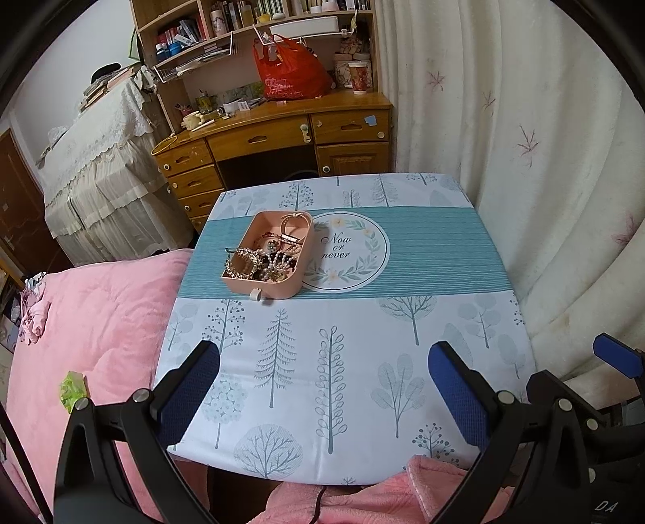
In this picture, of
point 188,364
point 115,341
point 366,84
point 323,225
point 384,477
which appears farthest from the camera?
point 366,84

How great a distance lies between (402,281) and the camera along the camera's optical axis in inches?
16.15

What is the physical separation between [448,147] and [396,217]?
0.33 metres

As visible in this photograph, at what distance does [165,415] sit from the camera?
2.40 inches

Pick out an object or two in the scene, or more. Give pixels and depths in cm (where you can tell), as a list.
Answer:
- pink bed (92,323)
- green scrap (72,389)
- wooden desk (282,133): 95.5 cm
- cream curtain (544,181)
- tablecloth (403,363): 33.0 cm
- pink open jewelry box (300,271): 42.2 cm

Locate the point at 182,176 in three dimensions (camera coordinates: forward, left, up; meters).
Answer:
(1.103, 0.738, 0.516)

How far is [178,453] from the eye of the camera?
0.27 metres

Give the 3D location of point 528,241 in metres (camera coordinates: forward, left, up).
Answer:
(0.318, -0.360, 0.056)

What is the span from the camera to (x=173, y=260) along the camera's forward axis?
2.336ft

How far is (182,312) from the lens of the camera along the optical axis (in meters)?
0.43

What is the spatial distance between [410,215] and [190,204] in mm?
1239

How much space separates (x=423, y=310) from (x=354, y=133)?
877 mm

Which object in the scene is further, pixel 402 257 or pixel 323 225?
pixel 323 225

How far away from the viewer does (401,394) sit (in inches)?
11.96

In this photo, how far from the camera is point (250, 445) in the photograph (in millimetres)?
282

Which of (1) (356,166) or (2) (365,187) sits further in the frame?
(1) (356,166)

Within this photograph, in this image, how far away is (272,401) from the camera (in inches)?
12.64

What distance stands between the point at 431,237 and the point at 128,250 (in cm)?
178.6
